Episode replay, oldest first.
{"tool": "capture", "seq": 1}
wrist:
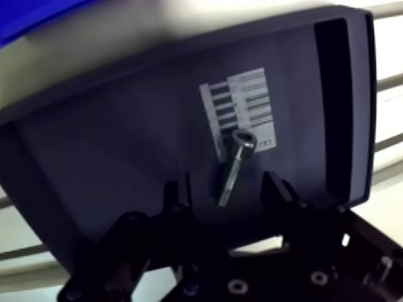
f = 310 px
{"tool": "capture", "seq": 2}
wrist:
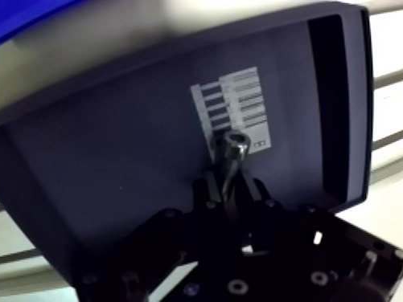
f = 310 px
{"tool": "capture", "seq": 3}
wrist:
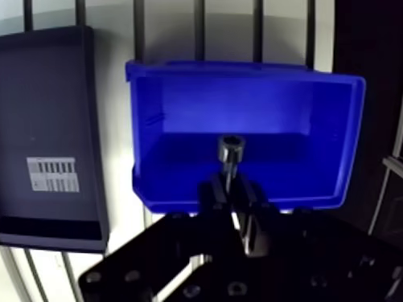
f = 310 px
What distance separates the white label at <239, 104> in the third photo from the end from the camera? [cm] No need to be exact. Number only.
17

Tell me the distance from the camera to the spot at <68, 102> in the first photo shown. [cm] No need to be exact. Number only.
15

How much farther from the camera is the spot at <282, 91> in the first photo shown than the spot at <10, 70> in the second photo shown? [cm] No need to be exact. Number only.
3

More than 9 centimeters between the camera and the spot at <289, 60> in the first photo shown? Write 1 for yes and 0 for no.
1

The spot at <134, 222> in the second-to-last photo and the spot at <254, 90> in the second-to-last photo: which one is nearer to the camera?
spot at <254, 90> in the second-to-last photo

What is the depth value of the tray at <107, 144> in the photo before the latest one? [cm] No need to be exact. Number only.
16

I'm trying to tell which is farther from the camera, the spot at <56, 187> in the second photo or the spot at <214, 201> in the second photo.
spot at <56, 187> in the second photo

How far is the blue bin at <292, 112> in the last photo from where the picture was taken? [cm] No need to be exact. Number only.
27

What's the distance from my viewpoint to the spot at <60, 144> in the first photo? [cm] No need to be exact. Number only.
16

